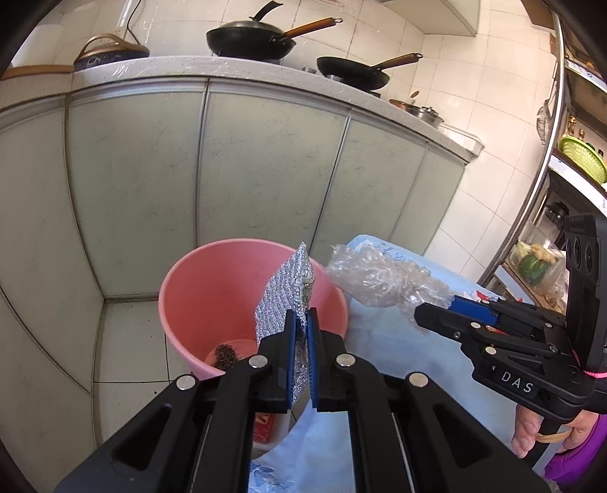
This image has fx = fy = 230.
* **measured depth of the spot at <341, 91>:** 19.8 inches.
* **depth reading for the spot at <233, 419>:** 2.0 inches.
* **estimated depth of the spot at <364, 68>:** 24.5 inches.
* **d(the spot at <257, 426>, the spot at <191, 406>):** 14.3 inches.
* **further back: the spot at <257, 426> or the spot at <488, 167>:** The spot at <488, 167>.
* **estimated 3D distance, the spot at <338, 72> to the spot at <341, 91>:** 12.0 inches.
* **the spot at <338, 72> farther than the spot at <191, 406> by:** 24.2 inches.
